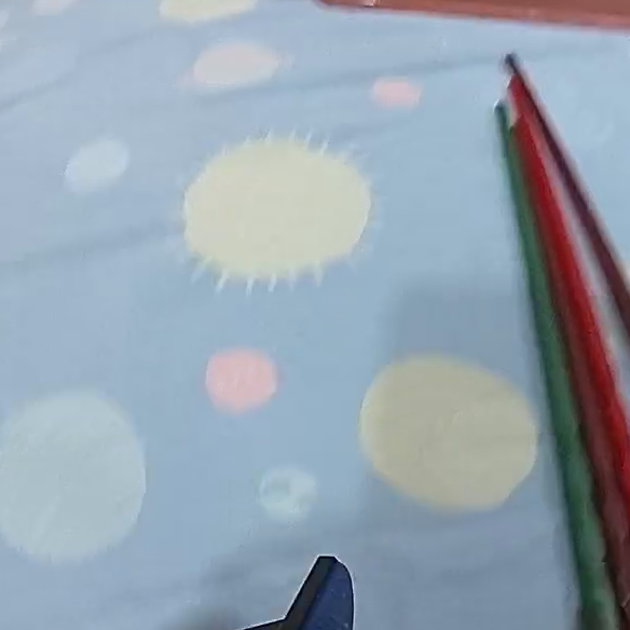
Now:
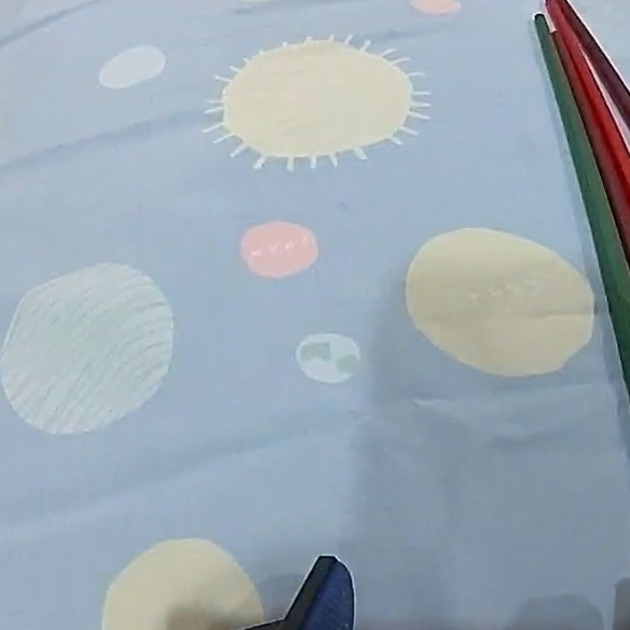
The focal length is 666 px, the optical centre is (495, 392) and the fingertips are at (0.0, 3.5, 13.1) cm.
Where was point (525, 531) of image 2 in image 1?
out of view
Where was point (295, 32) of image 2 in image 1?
[256, 127]
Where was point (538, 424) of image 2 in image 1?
[483, 556]
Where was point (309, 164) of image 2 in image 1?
[268, 284]
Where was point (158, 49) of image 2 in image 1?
[122, 143]
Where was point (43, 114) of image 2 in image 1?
[12, 214]
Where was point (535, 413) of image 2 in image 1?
[480, 546]
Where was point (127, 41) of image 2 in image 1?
[93, 132]
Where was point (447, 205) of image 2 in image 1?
[400, 329]
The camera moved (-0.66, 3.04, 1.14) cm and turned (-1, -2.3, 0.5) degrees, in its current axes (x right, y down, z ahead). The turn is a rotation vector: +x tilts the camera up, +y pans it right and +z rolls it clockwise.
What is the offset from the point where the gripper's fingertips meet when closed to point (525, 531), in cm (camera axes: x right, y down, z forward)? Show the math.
Match in image 1: out of view, so can't triangulate
Depth by eye ≈ 13.8 cm
Right of the camera = (x - centre x) · depth / focal length = (525 - 495) · 13.8 / 666 = 0.6 cm
Down from the camera = (y - centre y) · depth / focal length = (531 - 392) · 13.8 / 666 = 2.9 cm
From the fingertips = (right, down, depth) - fingertips = (0.6, 2.9, 13.8) - (0.0, 3.5, 13.1) = (0.6, -0.6, 0.7) cm
Would closing now pinch that exact spot? maybe
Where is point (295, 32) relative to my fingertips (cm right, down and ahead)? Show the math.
Match in image 1: (256, 127)
Lens distortion: too large to triangulate
Depth by eye ≈ 20.6 cm
Right of the camera ≈ -7.2 cm
Down from the camera ≈ -12.9 cm
From the fingertips = (right, down, depth) - fingertips = (-7.2, -12.9, 20.6) - (0.0, 3.5, 13.1) = (-7.2, -16.4, 7.5) cm
Would closing now pinch that exact spot? no
